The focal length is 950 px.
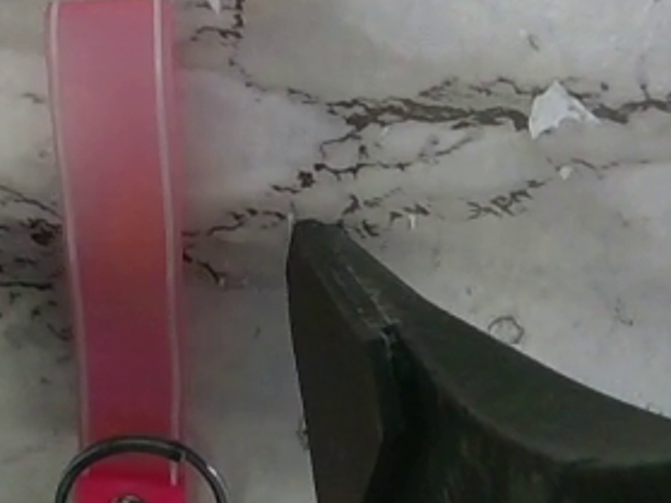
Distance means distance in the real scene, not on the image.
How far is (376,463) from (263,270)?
0.210 feet

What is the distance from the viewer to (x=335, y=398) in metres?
0.119

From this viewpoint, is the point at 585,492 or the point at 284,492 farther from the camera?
the point at 284,492

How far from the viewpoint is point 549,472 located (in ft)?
0.194

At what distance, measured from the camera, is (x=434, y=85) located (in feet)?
0.501

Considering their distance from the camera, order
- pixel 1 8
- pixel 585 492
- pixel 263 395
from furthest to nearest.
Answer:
pixel 263 395, pixel 1 8, pixel 585 492

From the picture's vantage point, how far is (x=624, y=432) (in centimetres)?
7.5

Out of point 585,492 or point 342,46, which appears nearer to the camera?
point 585,492

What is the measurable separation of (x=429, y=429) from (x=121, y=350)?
0.270 ft

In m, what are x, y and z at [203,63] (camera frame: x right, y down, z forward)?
(-0.021, -0.030, 0.148)

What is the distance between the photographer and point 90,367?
0.510 ft

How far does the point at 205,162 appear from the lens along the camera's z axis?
0.153 meters

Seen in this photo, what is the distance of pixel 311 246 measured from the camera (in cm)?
13.2

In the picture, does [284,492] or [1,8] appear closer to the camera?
[1,8]

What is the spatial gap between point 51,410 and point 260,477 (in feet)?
0.125

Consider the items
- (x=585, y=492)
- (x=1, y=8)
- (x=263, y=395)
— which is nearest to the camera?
(x=585, y=492)

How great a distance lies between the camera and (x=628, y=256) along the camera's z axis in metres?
0.164

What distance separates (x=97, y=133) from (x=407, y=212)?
52mm

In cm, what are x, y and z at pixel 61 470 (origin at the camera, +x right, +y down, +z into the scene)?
(-4.8, 3.8, 16.7)

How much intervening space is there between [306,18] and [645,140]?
0.057m

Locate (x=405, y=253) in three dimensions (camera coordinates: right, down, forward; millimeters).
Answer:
(11, 0, 161)

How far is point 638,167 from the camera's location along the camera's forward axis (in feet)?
0.524
